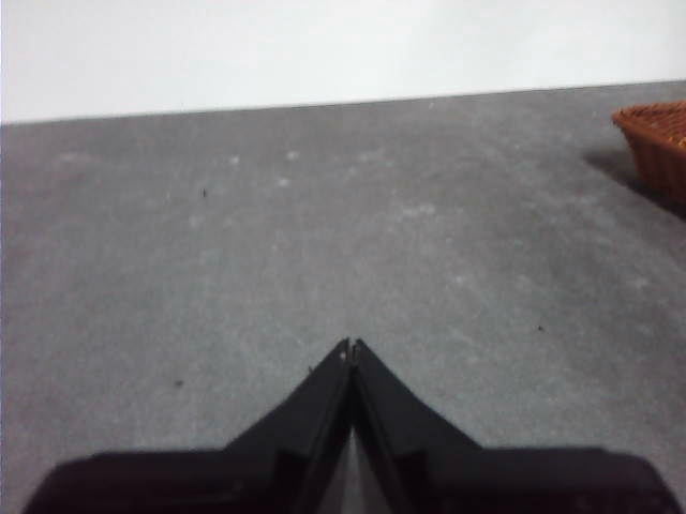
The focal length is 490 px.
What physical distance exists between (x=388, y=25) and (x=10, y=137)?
0.51 metres

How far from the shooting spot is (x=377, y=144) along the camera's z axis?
57.4 cm

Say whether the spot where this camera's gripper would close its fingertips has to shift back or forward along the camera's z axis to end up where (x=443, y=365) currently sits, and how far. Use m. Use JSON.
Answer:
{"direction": "forward", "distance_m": 0.148}

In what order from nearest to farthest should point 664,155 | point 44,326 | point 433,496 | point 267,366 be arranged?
point 433,496 → point 267,366 → point 44,326 → point 664,155

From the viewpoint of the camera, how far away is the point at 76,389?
26.7 centimetres

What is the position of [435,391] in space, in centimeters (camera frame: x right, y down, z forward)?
(4.6, 7.3, 26.4)

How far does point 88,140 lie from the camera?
58.7 cm

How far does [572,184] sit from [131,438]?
0.43 meters

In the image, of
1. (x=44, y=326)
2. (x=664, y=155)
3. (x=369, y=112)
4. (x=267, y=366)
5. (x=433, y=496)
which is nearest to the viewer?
(x=433, y=496)

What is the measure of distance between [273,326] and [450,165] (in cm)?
29.9

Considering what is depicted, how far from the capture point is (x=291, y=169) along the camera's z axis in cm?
51.2

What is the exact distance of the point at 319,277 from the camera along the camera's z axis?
13.84 inches

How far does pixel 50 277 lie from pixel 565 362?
351mm

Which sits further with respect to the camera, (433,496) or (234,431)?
(234,431)

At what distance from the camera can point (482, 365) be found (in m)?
0.28

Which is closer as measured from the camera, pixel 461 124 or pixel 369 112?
pixel 461 124

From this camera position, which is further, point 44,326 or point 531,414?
point 44,326

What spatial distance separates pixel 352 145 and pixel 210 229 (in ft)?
0.75

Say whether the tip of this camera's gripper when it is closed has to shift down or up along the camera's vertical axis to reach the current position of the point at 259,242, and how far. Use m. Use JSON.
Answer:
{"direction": "up", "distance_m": 0.039}

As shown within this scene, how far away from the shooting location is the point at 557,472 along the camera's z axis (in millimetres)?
54

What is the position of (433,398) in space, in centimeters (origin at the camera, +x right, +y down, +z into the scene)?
(4.4, 7.5, 26.0)

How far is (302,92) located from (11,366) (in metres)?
0.53

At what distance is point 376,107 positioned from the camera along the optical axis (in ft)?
2.27

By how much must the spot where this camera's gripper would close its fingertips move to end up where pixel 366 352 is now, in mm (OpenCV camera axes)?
(4, -3, -13)

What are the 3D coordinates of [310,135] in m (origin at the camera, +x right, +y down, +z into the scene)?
(-0.050, -0.151, 0.600)

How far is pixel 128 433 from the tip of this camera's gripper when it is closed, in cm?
16.8

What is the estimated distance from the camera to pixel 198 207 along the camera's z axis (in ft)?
1.46
